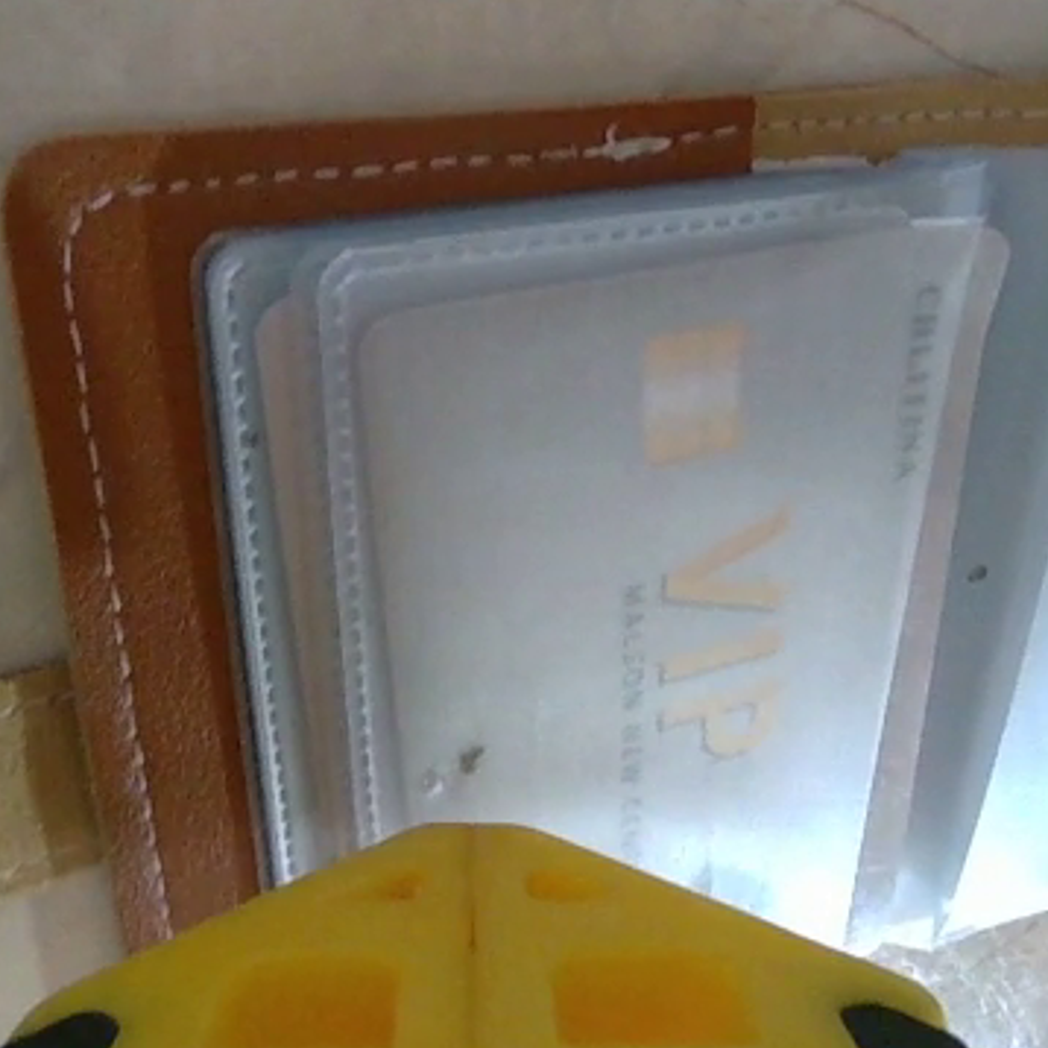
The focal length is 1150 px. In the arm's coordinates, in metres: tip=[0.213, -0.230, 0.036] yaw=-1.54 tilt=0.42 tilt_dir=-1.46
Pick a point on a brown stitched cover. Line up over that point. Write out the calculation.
Brown stitched cover: at (112, 215)
Spot straight below the gripper: (428, 813)
Offset right in the image ≈ -0.019 m
Offset up in the image ≈ 0.053 m
Image right, in the arm's axes = (cos(yaw), sin(yaw)) = (cos(-1.54), sin(-1.54)) = (0.031, -1.000)
Image up, in the arm's axes = (-sin(yaw), cos(yaw)) = (1.000, 0.031)
Move = offset right × image right + offset up × image up = -0.019 × (0.031, -1.000) + 0.053 × (1.000, 0.031) = (0.052, 0.021) m
Target = tip + move = (0.213, -0.230) + (0.052, 0.021) = (0.265, -0.209) m
Distance to move = √(0.052² + 0.021²) = 0.056 m
Lined up before moving (within 0.02 m)? 0.056 ≥ 0.02, so no
